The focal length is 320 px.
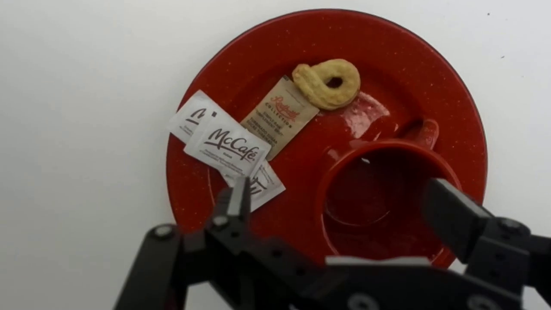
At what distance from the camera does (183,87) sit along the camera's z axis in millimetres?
280

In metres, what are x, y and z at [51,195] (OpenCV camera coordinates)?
(-0.210, 0.037, 0.296)

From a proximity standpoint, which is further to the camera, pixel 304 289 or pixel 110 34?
pixel 110 34

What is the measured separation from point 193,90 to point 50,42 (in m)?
0.14

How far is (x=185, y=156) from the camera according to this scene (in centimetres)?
27.3

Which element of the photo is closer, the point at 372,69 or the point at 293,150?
the point at 372,69

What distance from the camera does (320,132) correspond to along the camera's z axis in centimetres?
28.1

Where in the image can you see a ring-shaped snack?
[316, 88]

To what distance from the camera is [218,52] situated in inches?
10.05

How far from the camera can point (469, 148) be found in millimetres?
251

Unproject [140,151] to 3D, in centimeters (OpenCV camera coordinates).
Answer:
(-12.4, -0.4, 28.8)

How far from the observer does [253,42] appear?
0.837ft

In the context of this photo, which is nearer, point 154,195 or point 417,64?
point 417,64

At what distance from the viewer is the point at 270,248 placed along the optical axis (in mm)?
93

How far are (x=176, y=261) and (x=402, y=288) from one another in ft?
0.21

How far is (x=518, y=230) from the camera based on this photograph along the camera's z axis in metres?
0.12

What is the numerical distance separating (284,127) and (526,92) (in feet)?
0.68

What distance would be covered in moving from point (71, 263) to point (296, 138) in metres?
0.24
